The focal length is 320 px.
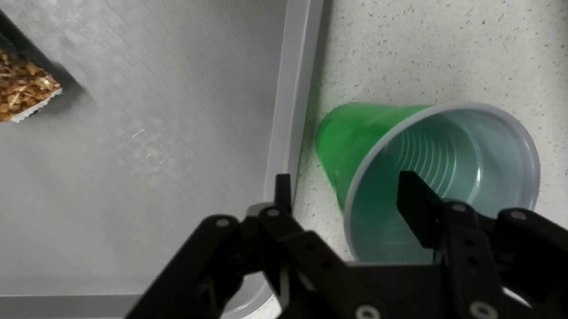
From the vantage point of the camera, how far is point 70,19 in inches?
7.62

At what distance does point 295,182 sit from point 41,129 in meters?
0.17

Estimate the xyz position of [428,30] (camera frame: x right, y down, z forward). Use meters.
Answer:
(0.103, -0.091, 0.235)

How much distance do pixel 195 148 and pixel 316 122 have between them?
0.09 m

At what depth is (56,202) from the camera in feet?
0.74

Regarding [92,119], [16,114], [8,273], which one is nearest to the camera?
[16,114]

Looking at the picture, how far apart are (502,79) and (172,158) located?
0.26 metres

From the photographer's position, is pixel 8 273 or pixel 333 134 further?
pixel 8 273

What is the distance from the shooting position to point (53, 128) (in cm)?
21.0

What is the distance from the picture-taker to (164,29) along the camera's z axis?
20.4cm

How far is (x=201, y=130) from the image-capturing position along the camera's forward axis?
227 millimetres

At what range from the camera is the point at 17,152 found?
21.1 cm

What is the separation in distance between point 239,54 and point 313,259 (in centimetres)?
16.5

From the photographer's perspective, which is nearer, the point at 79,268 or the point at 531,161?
the point at 531,161

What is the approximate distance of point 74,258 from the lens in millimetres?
240

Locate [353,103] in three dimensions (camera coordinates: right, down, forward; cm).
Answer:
(4.7, -3.7, 23.2)

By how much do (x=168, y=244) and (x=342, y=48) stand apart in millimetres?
196

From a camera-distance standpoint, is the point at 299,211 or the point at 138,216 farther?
the point at 299,211

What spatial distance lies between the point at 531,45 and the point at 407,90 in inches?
4.15

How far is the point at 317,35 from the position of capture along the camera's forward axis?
0.21m

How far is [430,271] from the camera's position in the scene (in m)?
0.09

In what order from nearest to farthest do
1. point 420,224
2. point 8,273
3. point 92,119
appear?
point 420,224, point 92,119, point 8,273

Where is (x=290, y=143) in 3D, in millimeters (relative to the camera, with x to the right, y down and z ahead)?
(2, -9, 228)
